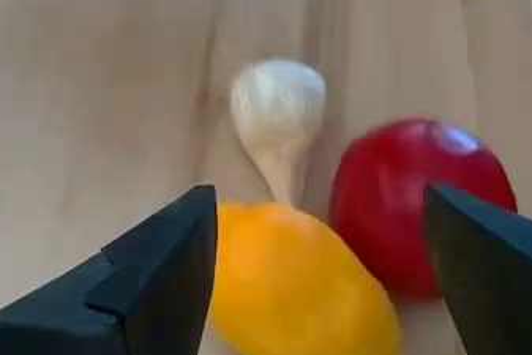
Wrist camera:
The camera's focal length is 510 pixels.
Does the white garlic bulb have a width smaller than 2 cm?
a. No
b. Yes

a

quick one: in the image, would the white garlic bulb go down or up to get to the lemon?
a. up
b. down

b

